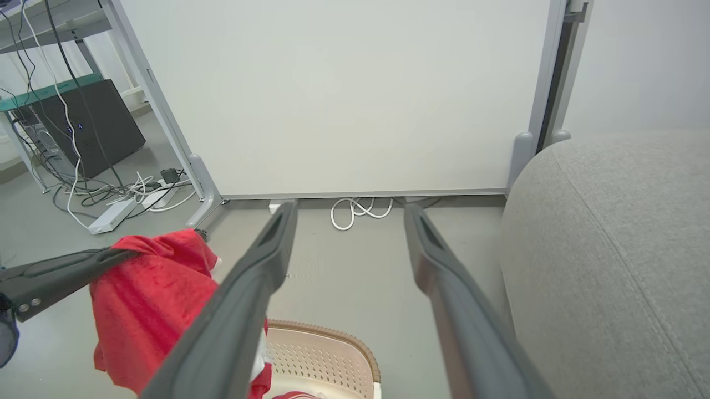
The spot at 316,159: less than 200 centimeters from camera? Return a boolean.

True

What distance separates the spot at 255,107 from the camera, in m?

0.737 meters.

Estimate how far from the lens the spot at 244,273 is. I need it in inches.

2.9 inches.

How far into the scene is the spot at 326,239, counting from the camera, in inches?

31.5 inches.

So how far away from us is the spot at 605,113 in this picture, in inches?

23.1 inches.

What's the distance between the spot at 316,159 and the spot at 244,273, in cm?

74.4 centimeters.

